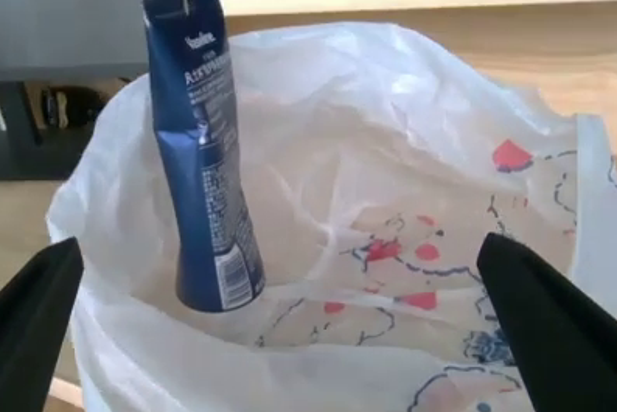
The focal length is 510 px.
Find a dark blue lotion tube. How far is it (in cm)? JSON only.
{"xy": [191, 80], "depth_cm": 20.4}
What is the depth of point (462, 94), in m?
0.319
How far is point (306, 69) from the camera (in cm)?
30.0
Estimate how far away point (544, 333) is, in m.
0.095
